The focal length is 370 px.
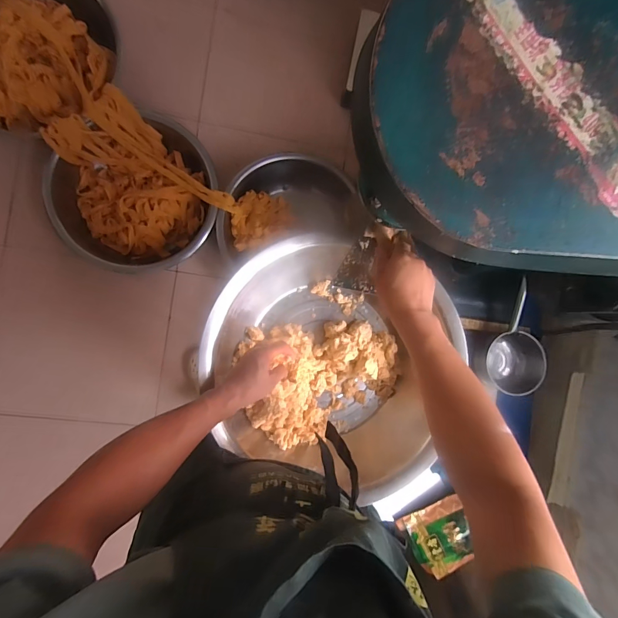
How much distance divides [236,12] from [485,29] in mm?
1585

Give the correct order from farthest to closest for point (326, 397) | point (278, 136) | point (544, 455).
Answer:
point (278, 136)
point (544, 455)
point (326, 397)

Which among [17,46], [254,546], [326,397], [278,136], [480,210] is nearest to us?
[254,546]

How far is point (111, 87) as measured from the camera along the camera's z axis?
1.214m

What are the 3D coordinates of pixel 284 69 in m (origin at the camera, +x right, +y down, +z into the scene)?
(-0.106, -1.014, 1.548)

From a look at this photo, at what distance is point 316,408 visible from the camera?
0.727m

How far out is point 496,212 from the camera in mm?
341

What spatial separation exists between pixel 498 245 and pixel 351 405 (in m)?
0.493

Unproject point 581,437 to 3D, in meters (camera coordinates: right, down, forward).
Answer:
(0.692, 0.328, 0.929)

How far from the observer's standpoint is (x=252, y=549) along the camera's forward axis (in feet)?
0.990

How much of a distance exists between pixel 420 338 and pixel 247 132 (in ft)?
4.532

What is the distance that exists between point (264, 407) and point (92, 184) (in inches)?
44.71

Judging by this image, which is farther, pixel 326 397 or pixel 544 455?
pixel 544 455

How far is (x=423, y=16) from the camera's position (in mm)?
319

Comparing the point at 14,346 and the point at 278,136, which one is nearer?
the point at 14,346

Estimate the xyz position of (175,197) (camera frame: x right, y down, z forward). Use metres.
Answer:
(-0.478, -0.402, 1.313)

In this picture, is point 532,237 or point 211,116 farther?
point 211,116

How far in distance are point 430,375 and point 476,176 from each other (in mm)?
235

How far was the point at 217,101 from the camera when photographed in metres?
1.464

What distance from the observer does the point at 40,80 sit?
4.021 ft

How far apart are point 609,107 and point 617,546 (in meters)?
0.945

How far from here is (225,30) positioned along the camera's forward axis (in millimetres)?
1492

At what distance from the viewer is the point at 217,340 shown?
60.9 centimetres
